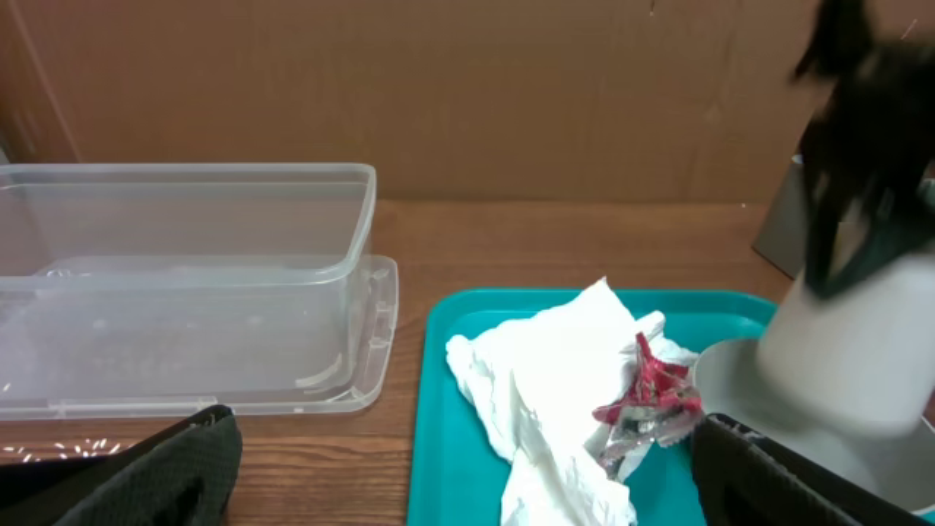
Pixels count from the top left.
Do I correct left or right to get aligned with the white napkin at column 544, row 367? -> right
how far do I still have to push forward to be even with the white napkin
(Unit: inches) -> 7.2
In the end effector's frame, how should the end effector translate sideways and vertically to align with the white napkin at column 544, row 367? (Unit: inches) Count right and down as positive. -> 2.0, 5.1
